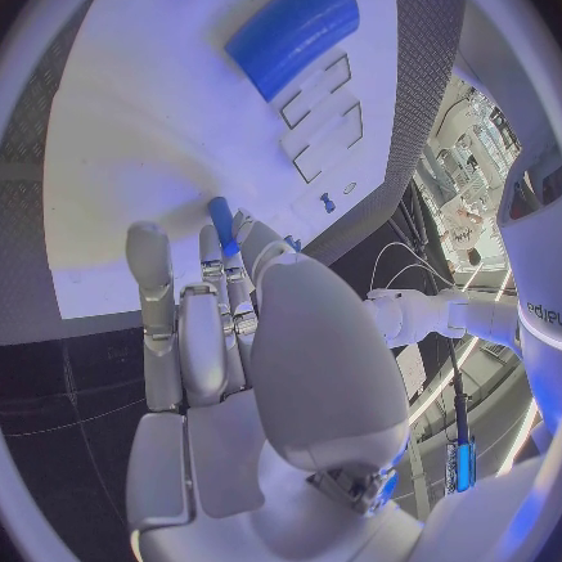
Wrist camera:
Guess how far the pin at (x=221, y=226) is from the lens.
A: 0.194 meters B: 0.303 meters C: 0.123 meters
C: 0.123 meters
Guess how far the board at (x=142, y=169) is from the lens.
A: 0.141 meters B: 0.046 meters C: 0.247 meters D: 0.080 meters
D: 0.080 meters
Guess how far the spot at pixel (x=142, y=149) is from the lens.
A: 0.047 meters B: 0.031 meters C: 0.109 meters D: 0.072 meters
D: 0.072 meters
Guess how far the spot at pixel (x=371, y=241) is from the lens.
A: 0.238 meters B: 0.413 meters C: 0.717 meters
C: 0.717 meters
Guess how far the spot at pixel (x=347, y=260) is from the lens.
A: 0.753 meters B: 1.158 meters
A: 0.753 meters
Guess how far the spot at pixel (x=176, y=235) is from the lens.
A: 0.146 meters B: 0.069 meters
A: 0.146 meters
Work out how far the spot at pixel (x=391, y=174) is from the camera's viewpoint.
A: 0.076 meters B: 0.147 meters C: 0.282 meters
C: 0.282 meters
